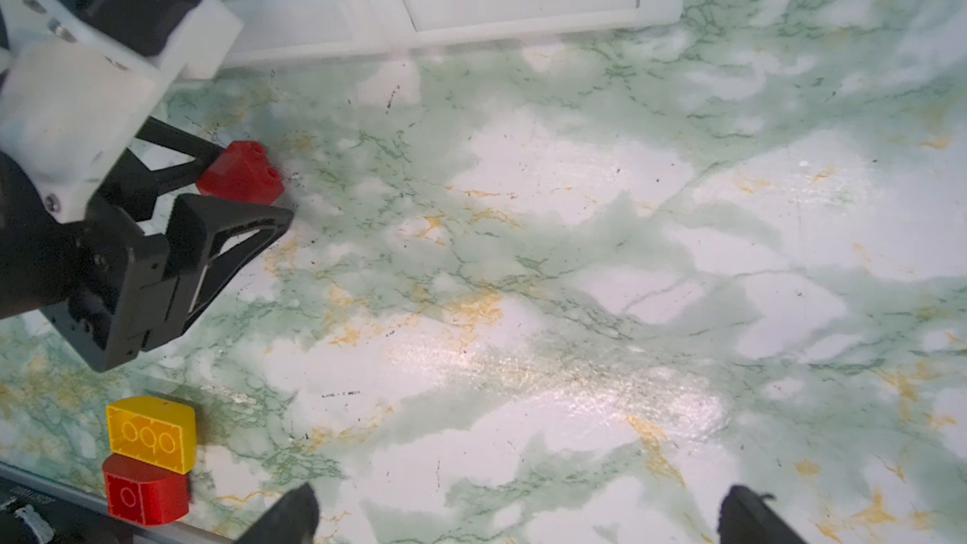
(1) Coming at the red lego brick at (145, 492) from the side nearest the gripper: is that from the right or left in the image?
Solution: Right.
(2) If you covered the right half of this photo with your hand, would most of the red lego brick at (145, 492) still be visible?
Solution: Yes.
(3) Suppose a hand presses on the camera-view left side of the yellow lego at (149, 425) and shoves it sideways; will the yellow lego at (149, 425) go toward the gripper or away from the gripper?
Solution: Toward the gripper.
